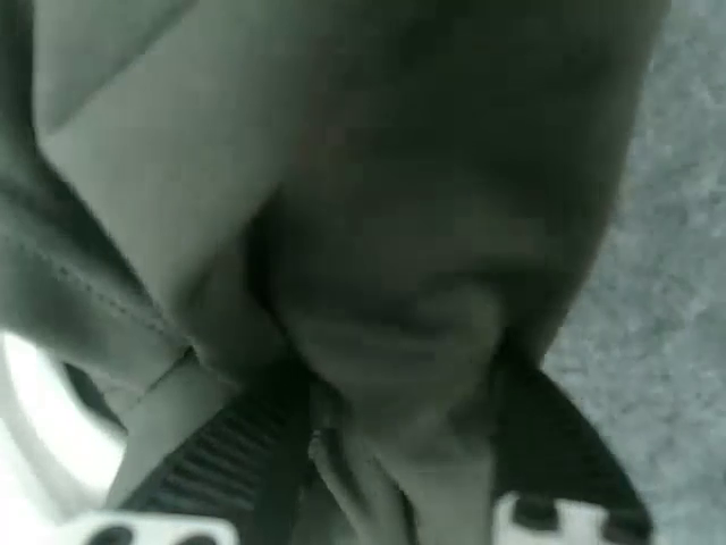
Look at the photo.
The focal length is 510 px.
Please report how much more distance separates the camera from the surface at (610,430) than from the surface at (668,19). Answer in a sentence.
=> Behind the surface at (668,19), at a greater camera distance, sits the surface at (610,430), by 31 millimeters.
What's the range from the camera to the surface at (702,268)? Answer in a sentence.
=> From where the picture was taken, the surface at (702,268) is about 116 millimeters away.
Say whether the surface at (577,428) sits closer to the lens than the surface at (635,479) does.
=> Yes
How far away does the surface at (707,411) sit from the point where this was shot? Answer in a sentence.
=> The distance between the lens and the surface at (707,411) is 128 millimeters.
